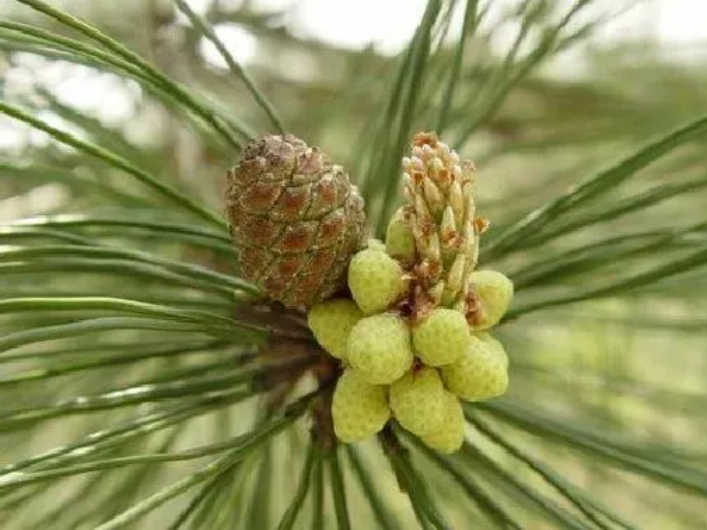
Measure the width of the pollen cone cluster at (417, 312) from the image. Give it in cm.
2.5 cm.
Measure the width of the immature pine cone at (293, 220) from the image. Give it in cm.
1.8 cm.
How far back from the lens is the pollen cone cluster at (417, 312)?
[A] 101.4 cm [B] 51.1 cm [C] 25.7 cm
C
the depth at the immature pine cone at (293, 220)?
[A] 8.0 cm [B] 25.7 cm [C] 17.4 cm [D] 11.8 cm
B
camera to the yellow-green pollen cone at (380, 348) distance pls
[A] 14.1 cm [B] 25.2 cm [C] 7.9 cm [D] 45.0 cm
B
